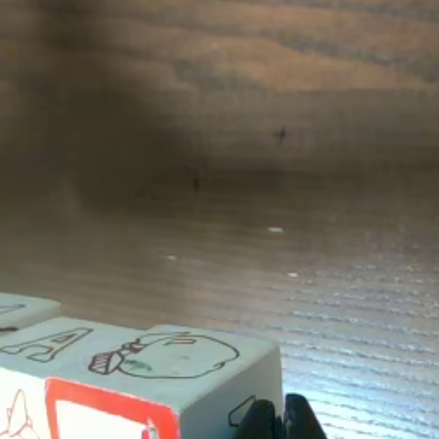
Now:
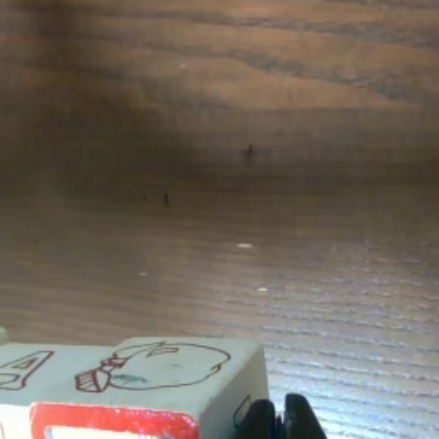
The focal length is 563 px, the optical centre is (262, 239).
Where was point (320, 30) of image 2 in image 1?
[357, 9]
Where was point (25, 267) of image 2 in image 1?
[53, 248]
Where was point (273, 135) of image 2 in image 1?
[306, 117]
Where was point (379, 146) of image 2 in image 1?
[416, 129]
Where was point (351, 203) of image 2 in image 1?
[386, 187]
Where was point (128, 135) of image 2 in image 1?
[158, 116]
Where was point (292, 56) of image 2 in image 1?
[327, 35]
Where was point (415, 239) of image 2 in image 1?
out of view
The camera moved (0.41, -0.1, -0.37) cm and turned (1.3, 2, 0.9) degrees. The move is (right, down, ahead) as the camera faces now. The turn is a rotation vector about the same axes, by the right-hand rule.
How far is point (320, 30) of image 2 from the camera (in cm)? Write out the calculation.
In image 1: (357, 9)
Lens distortion: small
With the camera's turn undone = (357, 9) rotated by (-1.3, -2, -0.9) degrees = (333, 24)
Disparity in x = 333 - 320 = 13 px
Pixels from centre = 333 - 262 = 71 px
Depth = (focal length × move right - pixels from centre × move ahead) / disparity = (563 × 0.41 - 71 × (-0.37)) / 13 = (230.83 - (-26.27)) / 13 = 257.1 / 13 = 19.8 cm
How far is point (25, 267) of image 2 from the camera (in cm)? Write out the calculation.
In image 1: (53, 248)
Lens distortion: small
With the camera's turn undone = (53, 248) rotated by (-1.3, -2, -0.9) degrees = (30, 264)
Disparity in x = 30 - 25 = 5 px, too small to triangulate
Depth by eye ≈ 24.0 cm
